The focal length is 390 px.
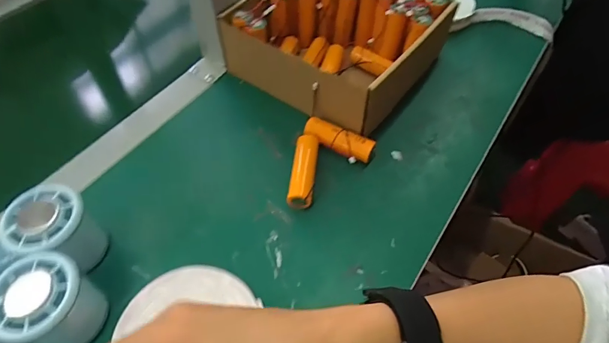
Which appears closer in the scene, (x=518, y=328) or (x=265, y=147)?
(x=518, y=328)

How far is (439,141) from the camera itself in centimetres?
41.8

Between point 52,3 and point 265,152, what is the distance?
1.748 ft

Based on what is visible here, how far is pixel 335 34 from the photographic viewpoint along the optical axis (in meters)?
0.48

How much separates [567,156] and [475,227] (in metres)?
0.22

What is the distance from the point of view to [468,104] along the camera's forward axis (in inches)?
17.84

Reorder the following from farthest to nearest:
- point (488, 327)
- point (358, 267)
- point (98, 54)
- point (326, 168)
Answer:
point (98, 54) > point (326, 168) > point (358, 267) > point (488, 327)

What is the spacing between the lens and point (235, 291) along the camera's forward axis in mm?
300

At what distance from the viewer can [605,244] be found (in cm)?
112.9

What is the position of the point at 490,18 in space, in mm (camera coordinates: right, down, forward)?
(249, -206, 530)

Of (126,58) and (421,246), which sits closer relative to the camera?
(421,246)

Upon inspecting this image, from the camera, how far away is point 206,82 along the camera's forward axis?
1.540 ft

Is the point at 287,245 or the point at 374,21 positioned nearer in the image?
the point at 287,245

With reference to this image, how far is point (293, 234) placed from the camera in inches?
13.73

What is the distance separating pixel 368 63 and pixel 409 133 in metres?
0.10

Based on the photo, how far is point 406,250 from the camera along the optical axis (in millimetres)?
338

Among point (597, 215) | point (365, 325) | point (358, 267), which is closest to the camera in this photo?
point (365, 325)

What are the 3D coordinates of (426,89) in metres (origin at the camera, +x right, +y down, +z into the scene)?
(0.145, -0.097, 0.468)

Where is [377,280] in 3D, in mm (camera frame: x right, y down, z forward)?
(60, 90, 325)

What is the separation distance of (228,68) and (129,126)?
131 millimetres

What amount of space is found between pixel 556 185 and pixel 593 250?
570 millimetres

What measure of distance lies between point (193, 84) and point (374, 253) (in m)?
0.29

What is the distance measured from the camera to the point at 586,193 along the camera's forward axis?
3.770 feet
